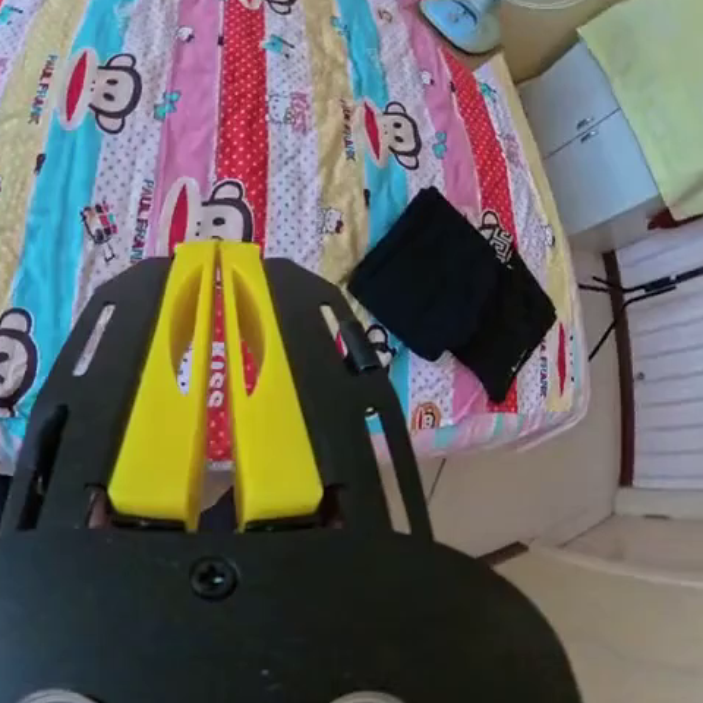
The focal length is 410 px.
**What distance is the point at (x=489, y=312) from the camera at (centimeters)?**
Around 83 centimeters

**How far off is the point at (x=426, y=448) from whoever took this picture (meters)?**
Around 0.79 meters

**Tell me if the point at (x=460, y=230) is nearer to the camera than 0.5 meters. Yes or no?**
No

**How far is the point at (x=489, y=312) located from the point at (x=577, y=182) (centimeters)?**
Around 117 centimeters

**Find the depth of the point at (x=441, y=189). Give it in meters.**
Around 0.87 meters

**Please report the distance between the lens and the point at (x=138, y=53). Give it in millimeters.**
Around 593 millimeters

